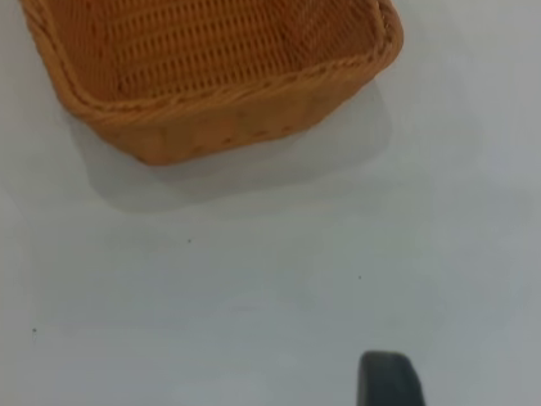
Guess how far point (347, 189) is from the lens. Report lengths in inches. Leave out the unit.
19.6
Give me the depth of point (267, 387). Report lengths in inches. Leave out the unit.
16.9
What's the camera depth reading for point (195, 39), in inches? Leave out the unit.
21.5
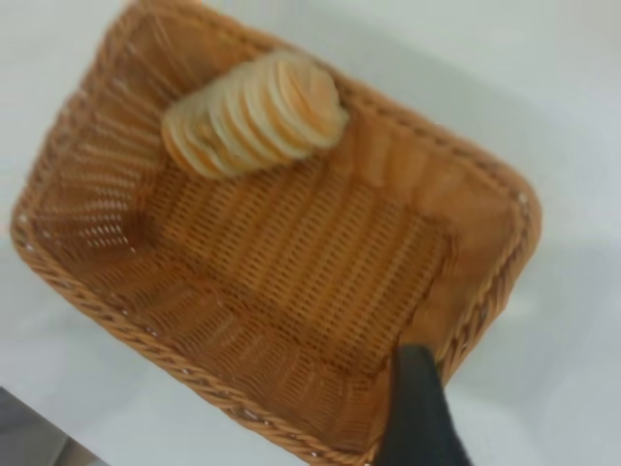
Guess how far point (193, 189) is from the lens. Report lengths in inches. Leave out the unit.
17.6
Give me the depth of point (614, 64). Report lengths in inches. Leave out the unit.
15.4
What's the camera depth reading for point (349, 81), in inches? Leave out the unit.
13.9
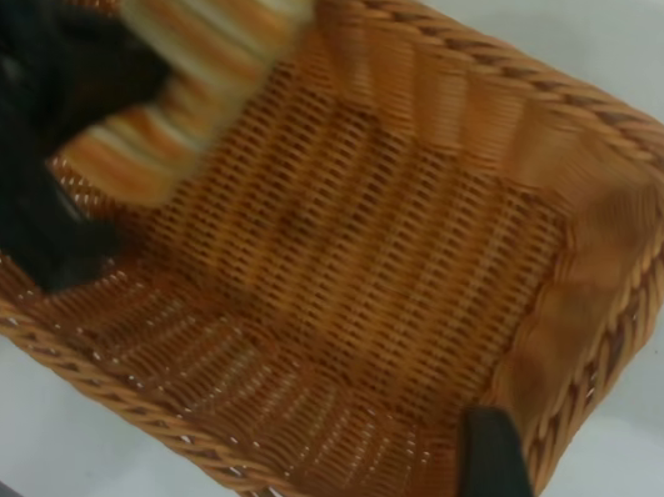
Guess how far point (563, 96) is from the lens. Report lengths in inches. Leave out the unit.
10.9
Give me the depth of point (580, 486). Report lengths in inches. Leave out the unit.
14.0
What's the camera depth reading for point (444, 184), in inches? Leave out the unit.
14.4
